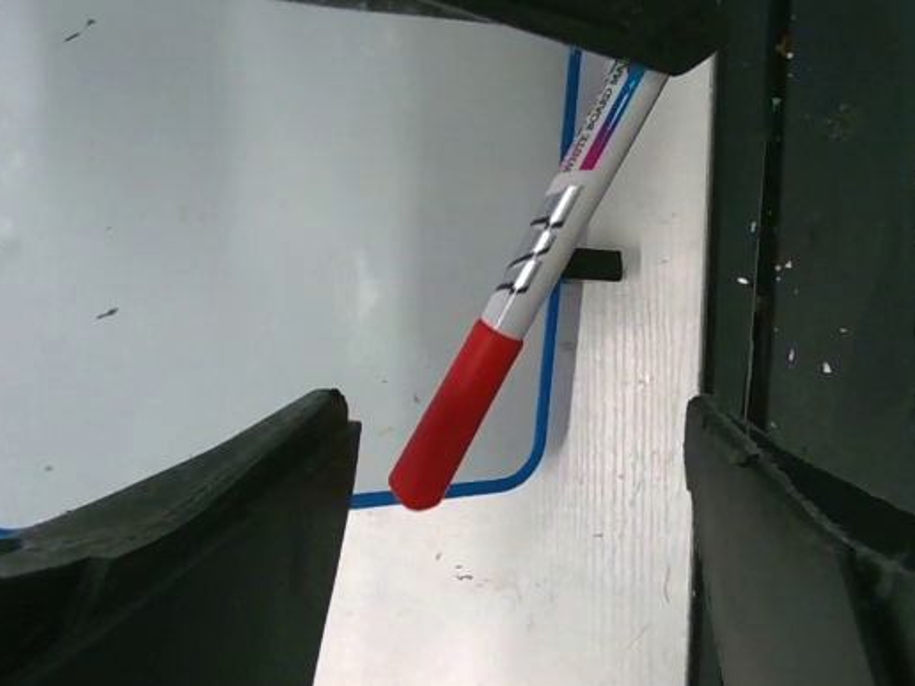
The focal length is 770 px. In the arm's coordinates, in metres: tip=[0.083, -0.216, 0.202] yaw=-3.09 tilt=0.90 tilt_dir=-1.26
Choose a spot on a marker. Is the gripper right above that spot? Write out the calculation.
Marker: at (474, 357)
Where the gripper would land: (670, 352)
Error right in the picture ≈ -0.009 m
Error up in the picture ≈ 0.009 m
Picture right, in the arm's axes = (cos(yaw), sin(yaw)) = (cos(-3.09), sin(-3.09)) = (-0.999, -0.052)
Picture up, in the arm's axes = (-sin(yaw), cos(yaw)) = (0.052, -0.999)
Move = error right × picture right + error up × picture up = -0.009 × (-0.999, -0.052) + 0.009 × (0.052, -0.999) = (0.009, -0.009) m
Goal = tip + move = (0.083, -0.216) + (0.009, -0.009) = (0.092, -0.225) m
Distance to move = √(0.009² + (-0.009)²) = 0.013 m
Lined up (within 0.02 m)? 0.013 < 0.02, so yes
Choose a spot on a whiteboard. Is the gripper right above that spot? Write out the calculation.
Whiteboard: at (243, 171)
Where the gripper would land: (670, 352)
Error right in the picture ≈ -0.122 m
Error up in the picture ≈ 0.064 m
Picture right, in the arm's axes = (cos(yaw), sin(yaw)) = (cos(-3.09), sin(-3.09)) = (-0.999, -0.052)
Picture up, in the arm's axes = (-sin(yaw), cos(yaw)) = (0.052, -0.999)
Move = error right × picture right + error up × picture up = -0.122 × (-0.999, -0.052) + 0.064 × (0.052, -0.999) = (0.125, -0.058) m
Goal = tip + move = (0.083, -0.216) + (0.125, -0.058) = (0.208, -0.274) m
Distance to move = √(0.125² + (-0.058)²) = 0.138 m
Lined up (within 0.02 m)? 0.138 ≥ 0.02, so no
